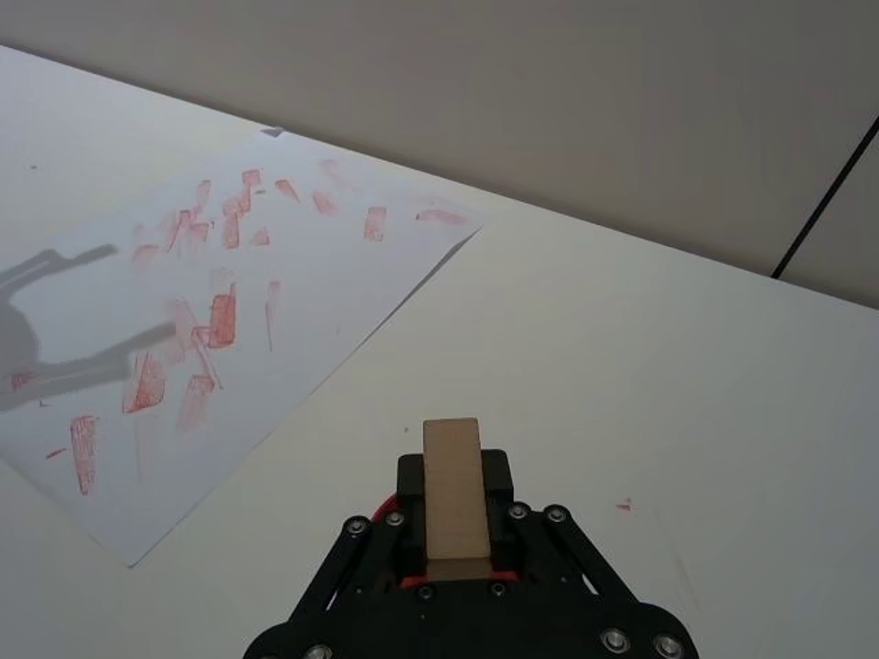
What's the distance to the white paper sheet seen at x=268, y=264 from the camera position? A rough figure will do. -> 336 mm
